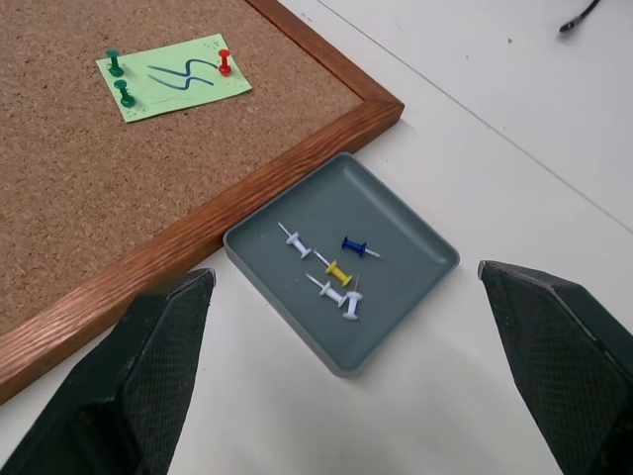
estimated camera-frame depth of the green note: 9.0 inches
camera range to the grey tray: 8.5 inches
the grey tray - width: 3.5 inches
